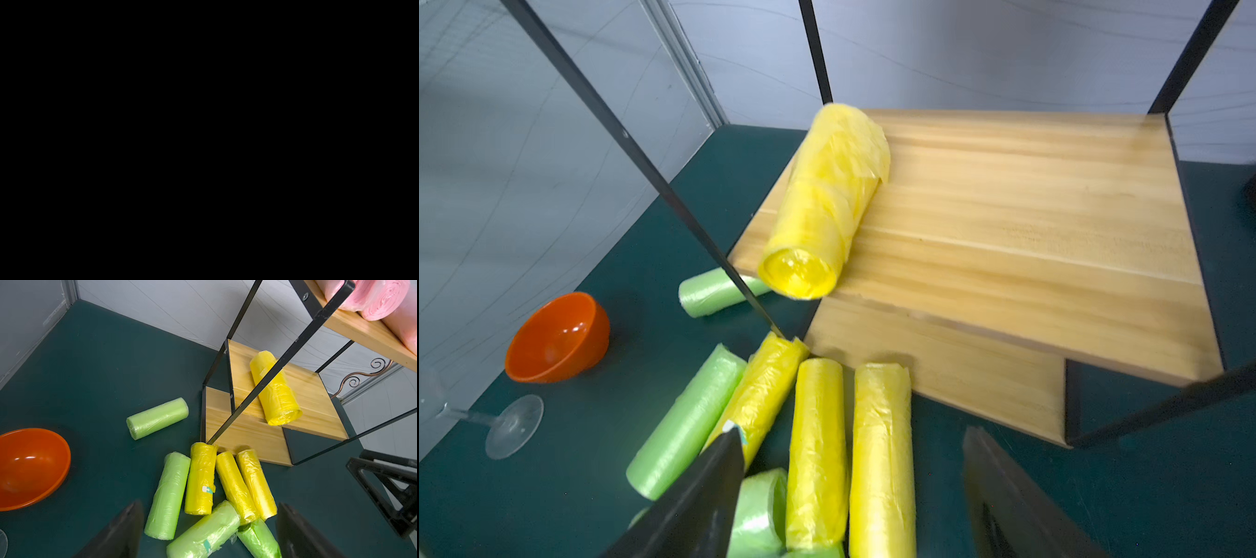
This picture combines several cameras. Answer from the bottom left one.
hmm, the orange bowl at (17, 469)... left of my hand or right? Left.
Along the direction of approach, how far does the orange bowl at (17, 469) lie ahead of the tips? 14.3cm.
